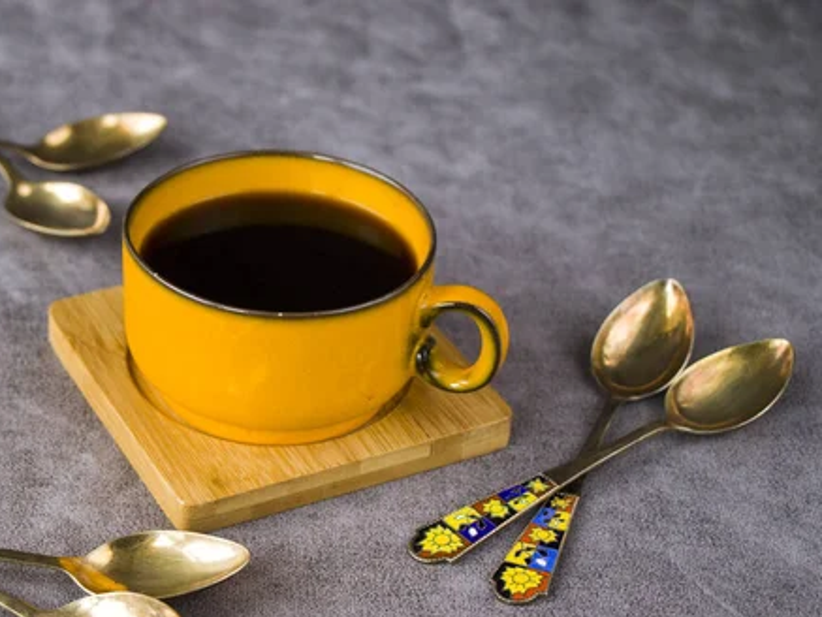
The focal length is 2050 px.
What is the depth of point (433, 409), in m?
0.556
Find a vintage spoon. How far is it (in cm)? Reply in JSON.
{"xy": [91, 570], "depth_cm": 50.8}
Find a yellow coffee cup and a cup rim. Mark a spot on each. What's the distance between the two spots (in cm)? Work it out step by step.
Yellow coffee cup: at (292, 347), depth ~ 51.1 cm
Cup rim: at (301, 157), depth ~ 56.4 cm
Offset across the image ~ 5.3 cm
Depth offset = 56.4 - 51.1 = 5.3 cm
Straight-line distance = sqrt(offset across the image**2 + depth offset**2) = sqrt(5.3**2 + 5.3**2) = 7.5 cm
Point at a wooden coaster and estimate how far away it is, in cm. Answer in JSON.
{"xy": [260, 469], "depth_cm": 53.1}
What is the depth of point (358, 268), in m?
0.544
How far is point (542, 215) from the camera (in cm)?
67.6
